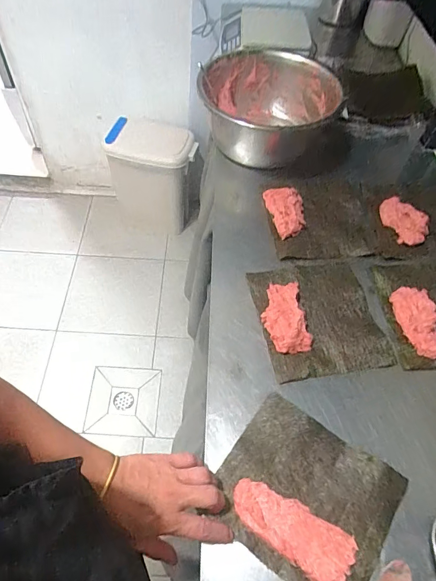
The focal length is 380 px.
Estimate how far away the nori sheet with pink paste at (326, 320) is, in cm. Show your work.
Endpoints: (269, 357), (386, 336)
Real size ≈ 18.8 cm
Size in pixels = sqrt((386 - 269)^2 + (357 - 336)^2) = 119 px
Depth = focal length * real size / size in pixels = 380 * 18.8 / 119 = 60.0 cm
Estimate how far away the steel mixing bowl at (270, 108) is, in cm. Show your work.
Endpoints: (197, 91), (343, 92)
Real size ≈ 31.2 cm
Size in pixels = sqrt((343 - 197)^2 + (92 - 91)^2) = 146 px
Depth = focal length * real size / size in pixels = 380 * 31.2 / 146 = 81.2 cm
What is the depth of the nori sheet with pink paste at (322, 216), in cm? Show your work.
Endpoints: (269, 223), (369, 223)
Real size ≈ 18.8 cm
Size in pixels = 369 - 269 = 100 px
Depth = focal length * real size / size in pixels = 380 * 18.8 / 100 = 71.4 cm
